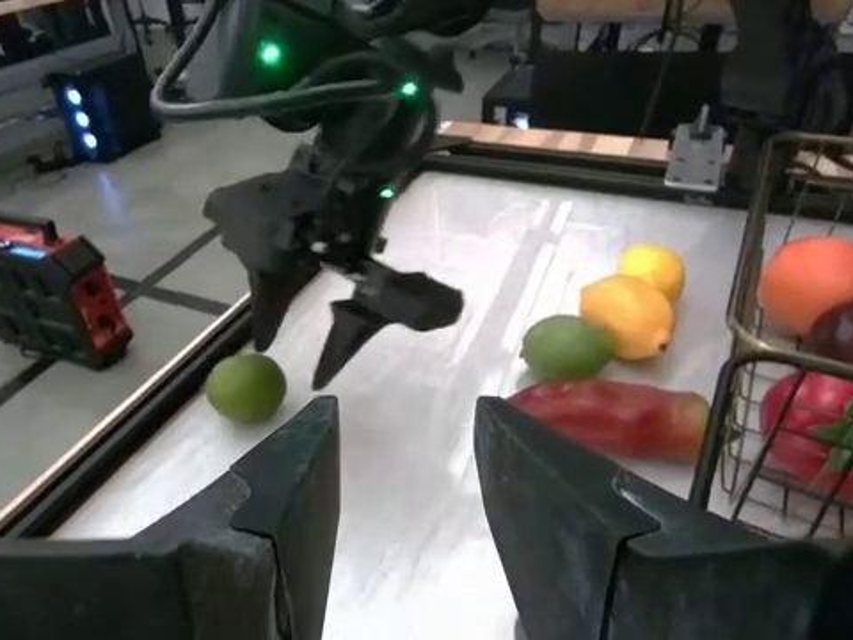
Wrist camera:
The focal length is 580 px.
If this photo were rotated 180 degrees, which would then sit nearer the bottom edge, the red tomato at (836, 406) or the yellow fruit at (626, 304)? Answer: the yellow fruit
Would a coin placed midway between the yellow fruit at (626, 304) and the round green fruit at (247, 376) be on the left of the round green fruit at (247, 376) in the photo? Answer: no
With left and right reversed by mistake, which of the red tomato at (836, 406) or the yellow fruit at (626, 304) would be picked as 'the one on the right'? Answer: the yellow fruit
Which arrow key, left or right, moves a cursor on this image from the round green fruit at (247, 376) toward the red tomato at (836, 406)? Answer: right
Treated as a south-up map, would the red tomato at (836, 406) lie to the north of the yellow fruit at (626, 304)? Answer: yes
